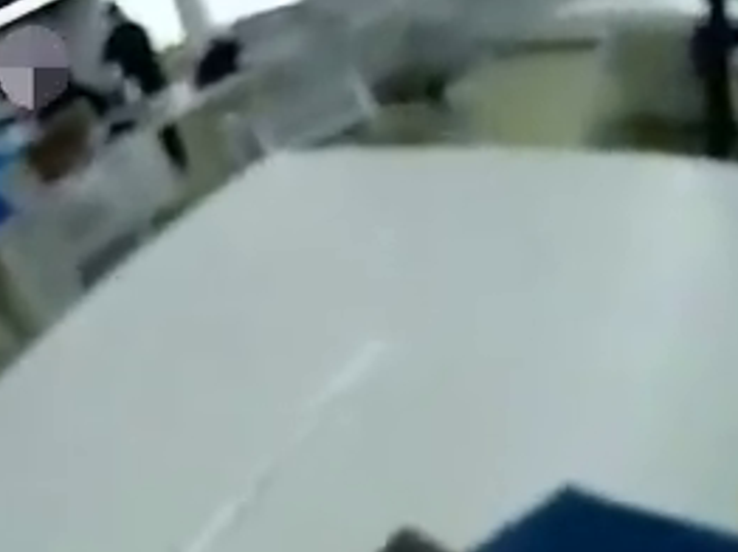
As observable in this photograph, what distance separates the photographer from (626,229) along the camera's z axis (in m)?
0.593

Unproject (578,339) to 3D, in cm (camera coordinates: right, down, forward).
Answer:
(17.3, 5.0, 47.3)

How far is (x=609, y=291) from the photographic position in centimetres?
51.4

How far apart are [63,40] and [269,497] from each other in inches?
219.64

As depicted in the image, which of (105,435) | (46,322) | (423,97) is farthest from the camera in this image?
(423,97)

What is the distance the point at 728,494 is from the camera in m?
0.305

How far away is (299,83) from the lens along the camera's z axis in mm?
2449

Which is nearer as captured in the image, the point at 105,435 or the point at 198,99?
the point at 105,435

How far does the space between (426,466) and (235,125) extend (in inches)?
80.65

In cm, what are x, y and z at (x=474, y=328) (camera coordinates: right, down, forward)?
(9.4, 4.6, 52.7)

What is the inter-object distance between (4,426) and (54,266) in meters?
1.432

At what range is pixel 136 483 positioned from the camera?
49.4cm

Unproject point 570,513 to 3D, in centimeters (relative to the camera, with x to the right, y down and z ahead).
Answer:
(12.1, 14.4, 32.9)

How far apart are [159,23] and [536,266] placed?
578.4 centimetres

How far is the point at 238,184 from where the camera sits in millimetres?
1098

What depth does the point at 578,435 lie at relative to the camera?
0.388 metres

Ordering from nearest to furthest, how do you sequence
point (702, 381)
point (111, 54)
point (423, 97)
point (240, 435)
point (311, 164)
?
point (702, 381) → point (240, 435) → point (311, 164) → point (423, 97) → point (111, 54)

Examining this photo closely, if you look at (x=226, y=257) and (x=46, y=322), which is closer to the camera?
(x=226, y=257)

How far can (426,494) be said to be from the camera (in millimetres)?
387

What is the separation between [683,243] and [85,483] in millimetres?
638

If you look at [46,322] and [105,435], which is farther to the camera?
[46,322]

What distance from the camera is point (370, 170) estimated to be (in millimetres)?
946

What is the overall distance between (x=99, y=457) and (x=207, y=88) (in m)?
2.325
